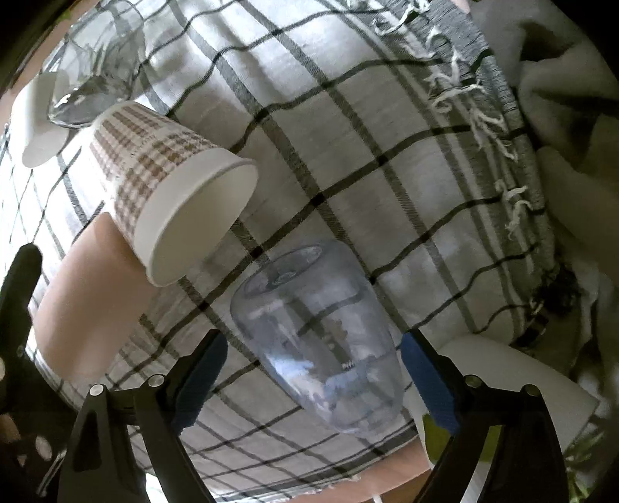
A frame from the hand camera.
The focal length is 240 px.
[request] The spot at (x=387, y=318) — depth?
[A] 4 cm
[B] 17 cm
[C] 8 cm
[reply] [B] 17 cm
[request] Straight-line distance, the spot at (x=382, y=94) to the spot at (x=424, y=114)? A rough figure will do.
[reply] 3 cm
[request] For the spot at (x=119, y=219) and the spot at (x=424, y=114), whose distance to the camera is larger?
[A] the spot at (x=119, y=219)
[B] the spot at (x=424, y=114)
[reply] [B] the spot at (x=424, y=114)
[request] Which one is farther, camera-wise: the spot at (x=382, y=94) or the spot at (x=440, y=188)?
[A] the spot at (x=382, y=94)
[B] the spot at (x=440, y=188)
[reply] [B] the spot at (x=440, y=188)
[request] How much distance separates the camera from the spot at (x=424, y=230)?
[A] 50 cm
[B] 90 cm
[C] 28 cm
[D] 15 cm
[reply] [D] 15 cm
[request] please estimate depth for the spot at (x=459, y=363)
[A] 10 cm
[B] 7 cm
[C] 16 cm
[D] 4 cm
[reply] [C] 16 cm
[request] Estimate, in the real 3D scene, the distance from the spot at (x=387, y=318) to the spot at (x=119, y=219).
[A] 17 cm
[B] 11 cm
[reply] [A] 17 cm
